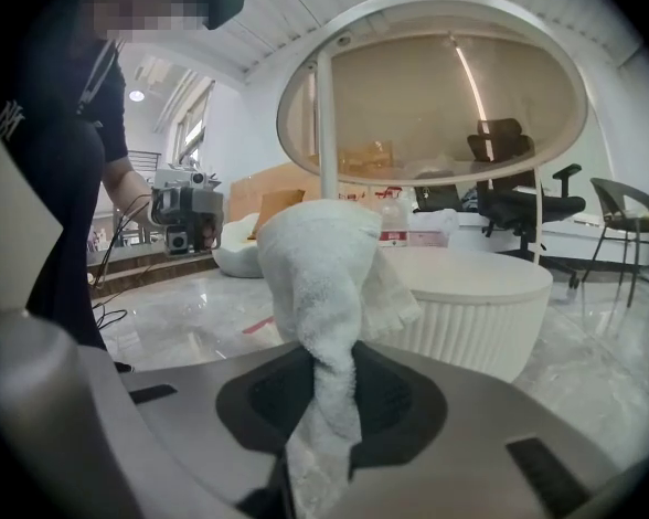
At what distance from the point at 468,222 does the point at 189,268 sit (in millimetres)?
2189

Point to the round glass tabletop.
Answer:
[442, 88]

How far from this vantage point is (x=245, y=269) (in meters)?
0.97

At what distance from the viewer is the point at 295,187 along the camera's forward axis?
1.53 meters

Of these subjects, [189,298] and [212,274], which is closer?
[189,298]

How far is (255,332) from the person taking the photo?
1.366ft

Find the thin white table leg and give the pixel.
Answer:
(326, 122)

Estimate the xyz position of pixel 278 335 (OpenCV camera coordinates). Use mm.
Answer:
(-120, 196, 409)

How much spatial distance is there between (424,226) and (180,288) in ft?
4.65

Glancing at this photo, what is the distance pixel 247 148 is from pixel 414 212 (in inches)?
85.18

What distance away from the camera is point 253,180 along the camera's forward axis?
5.903 feet

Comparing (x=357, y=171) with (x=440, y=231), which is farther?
(x=440, y=231)

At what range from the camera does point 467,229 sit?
99.7 cm

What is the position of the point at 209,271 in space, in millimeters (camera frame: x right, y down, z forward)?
(-970, 97, 1263)

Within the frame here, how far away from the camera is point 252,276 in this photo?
0.99 metres

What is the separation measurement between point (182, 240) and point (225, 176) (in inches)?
100.93

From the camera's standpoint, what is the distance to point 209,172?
236.3 centimetres

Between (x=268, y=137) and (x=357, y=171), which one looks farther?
(x=268, y=137)

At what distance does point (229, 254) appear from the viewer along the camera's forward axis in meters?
0.96
